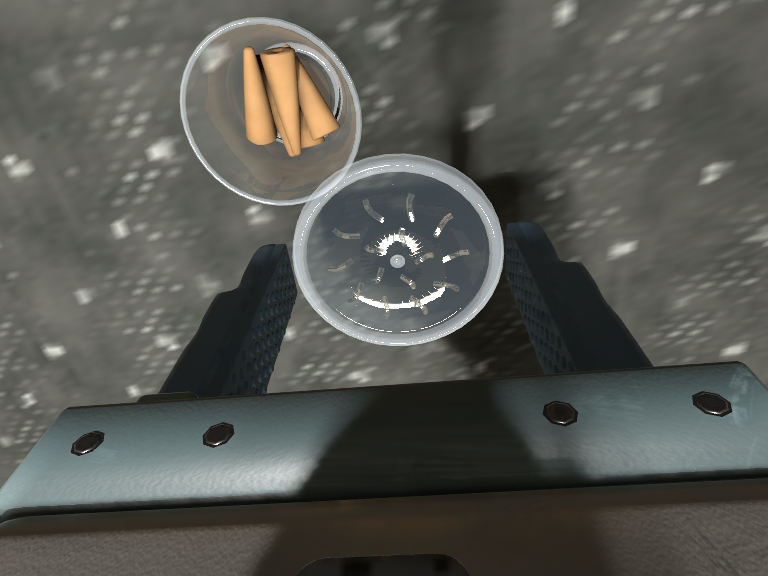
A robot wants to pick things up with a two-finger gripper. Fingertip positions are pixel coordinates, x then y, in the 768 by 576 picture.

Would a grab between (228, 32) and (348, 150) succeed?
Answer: Yes

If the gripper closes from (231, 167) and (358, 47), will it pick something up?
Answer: Yes

